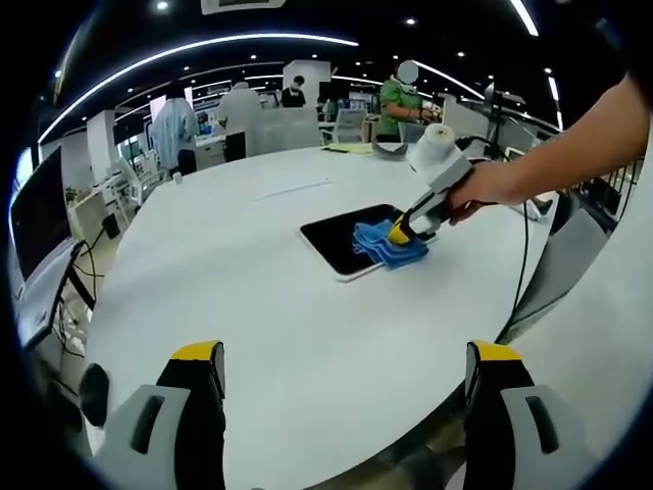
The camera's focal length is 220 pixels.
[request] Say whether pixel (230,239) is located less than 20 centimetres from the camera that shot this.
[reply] no
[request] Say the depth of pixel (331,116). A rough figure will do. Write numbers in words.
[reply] three hundred eighty-five centimetres
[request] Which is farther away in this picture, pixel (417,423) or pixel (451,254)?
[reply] pixel (451,254)
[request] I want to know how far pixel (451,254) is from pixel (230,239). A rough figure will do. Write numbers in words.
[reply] forty-three centimetres
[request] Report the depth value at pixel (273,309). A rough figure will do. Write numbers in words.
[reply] twenty-seven centimetres
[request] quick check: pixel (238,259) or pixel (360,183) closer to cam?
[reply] pixel (238,259)
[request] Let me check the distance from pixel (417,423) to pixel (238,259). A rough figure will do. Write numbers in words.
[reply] thirty-six centimetres
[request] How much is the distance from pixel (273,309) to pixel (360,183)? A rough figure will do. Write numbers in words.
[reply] fifty centimetres
